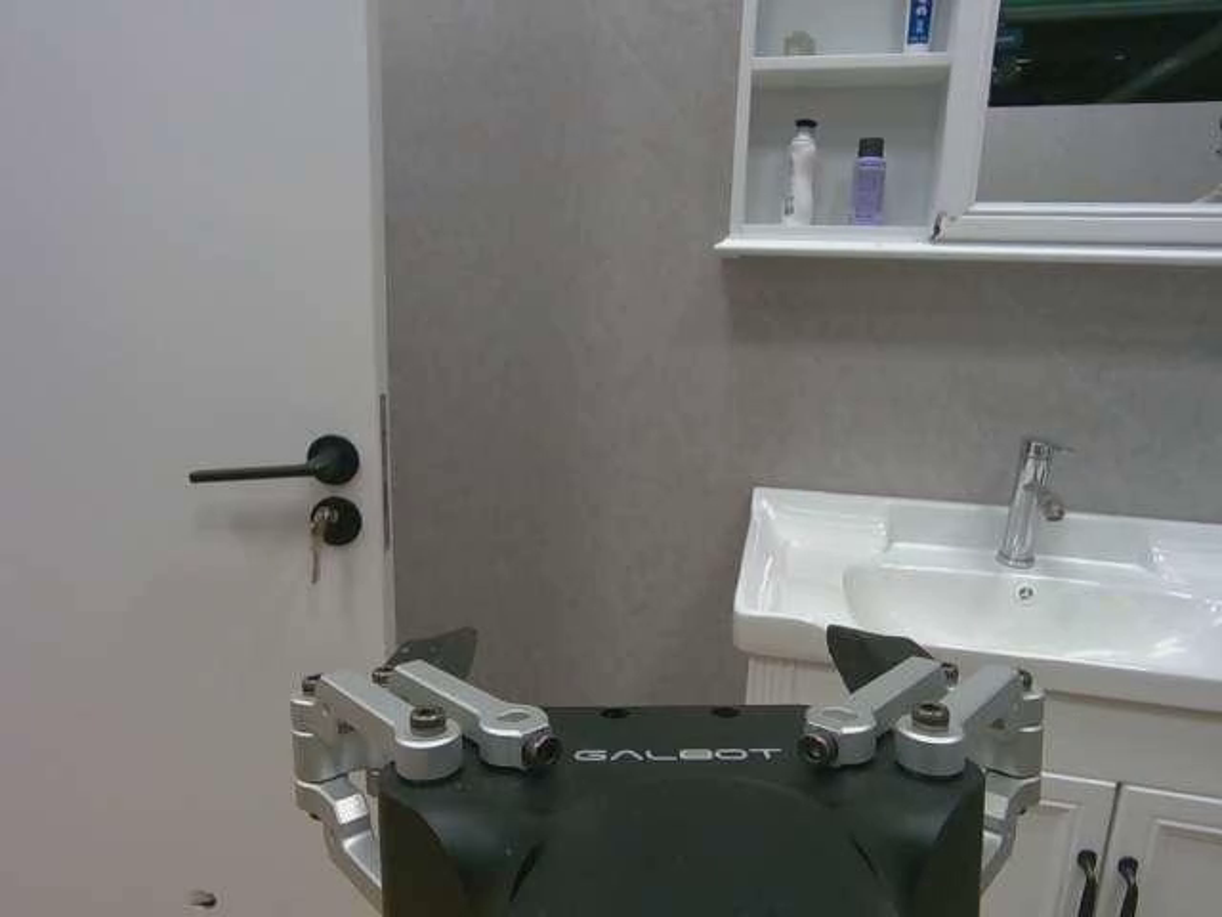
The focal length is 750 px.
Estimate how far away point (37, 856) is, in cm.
88.7
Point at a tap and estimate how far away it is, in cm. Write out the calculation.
Pixel: (1032, 501)
Endpoints: (1023, 567), (1052, 446)
Size in the image = √((1052 - 1023)² + (567 - 446)²) = 124 px
True size ≈ 18.5 cm
Distance = focal length × true size / size in the image = 750 × 18.5 / 124 = 111.9 cm
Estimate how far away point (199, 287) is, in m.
0.746
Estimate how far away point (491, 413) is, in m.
1.335
